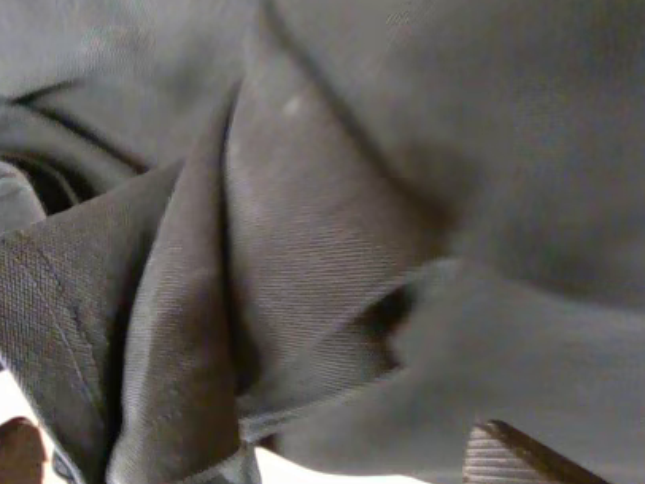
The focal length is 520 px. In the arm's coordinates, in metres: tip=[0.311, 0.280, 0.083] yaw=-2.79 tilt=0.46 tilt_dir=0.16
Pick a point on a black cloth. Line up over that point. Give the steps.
Black cloth: pixel (455, 191)
Going straight down, the gripper lands at: (309, 370)
Error right in the picture ≈ 0.023 m
Error up in the picture ≈ 0.035 m
Picture right, in the arm's axes = (cos(yaw), sin(yaw)) = (cos(-2.79), sin(-2.79)) = (-0.939, -0.344)
Picture up, in the arm's axes = (-sin(yaw), cos(yaw)) = (0.344, -0.939)
Move = error right * picture right + error up * picture up = 0.023 * (-0.939, -0.344) + 0.035 * (0.344, -0.939) = (-0.010, -0.041) m
Goal = tip + move = (0.311, 0.280) + (-0.010, -0.041) = (0.301, 0.239) m
Length of the move = sqrt((-0.010)^2 + (-0.041)^2) = 0.042 m
Already lined up (within 0.02 m)? 0.042 >= 0.02, so no
